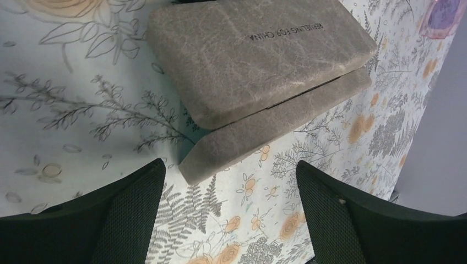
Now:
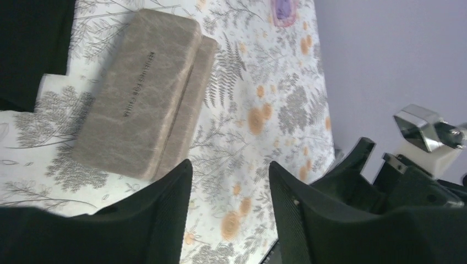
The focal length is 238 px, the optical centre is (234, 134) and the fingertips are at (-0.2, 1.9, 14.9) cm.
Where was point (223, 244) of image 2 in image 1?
[276, 242]
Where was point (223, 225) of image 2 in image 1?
[285, 223]
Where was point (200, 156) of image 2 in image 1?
[302, 144]
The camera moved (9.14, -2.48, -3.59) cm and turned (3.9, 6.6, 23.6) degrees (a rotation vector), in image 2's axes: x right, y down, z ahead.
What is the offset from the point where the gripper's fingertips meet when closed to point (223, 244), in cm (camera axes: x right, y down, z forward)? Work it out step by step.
Same point in image 1: (276, 242)
Lens distortion: small
With the camera's turn undone = (276, 242) rotated by (-3.9, -6.6, -23.6) degrees = (293, 238)
Disparity in x = 293 - 223 = 70 px
Pixels from centre = 293 - 234 = 59 px
Depth = (focal length * move right - pixels from centre * move ahead) / disparity = (238 * 9.14 - 59 * (-3.59)) / 70 = (2175.32 - (-211.81)) / 70 = 2387.13 / 70 = 34.1 cm
Right of the camera ~ -1.7 cm
Down from the camera ~ 15.9 cm
Offset = (right, down, depth) - fingertips = (-1.7, 15.9, 34.1) - (-0.2, 1.9, 14.9) = (-1.5, 14.0, 19.2) cm
Between the fingers? no
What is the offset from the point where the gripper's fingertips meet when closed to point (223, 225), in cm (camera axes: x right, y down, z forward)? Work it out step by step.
Same point in image 1: (285, 223)
Lens distortion: small
With the camera's turn undone = (285, 223) rotated by (-3.9, -6.6, -23.6) degrees = (293, 216)
Disparity in x = 293 - 223 = 70 px
Pixels from centre = 293 - 234 = 59 px
Depth = (focal length * move right - pixels from centre * move ahead) / disparity = (238 * 9.14 - 59 * (-3.59)) / 70 = (2175.32 - (-211.81)) / 70 = 2387.13 / 70 = 34.1 cm
Right of the camera = (x - centre x) * depth / focal length = (223 - 234) * 34.1 / 238 = -1.6 cm
Down from the camera = (y - centre y) * depth / focal length = (225 - 134) * 34.1 / 238 = 13.0 cm
Offset = (right, down, depth) - fingertips = (-1.6, 13.0, 34.1) - (-0.2, 1.9, 14.9) = (-1.4, 11.1, 19.2) cm
Between the fingers? no
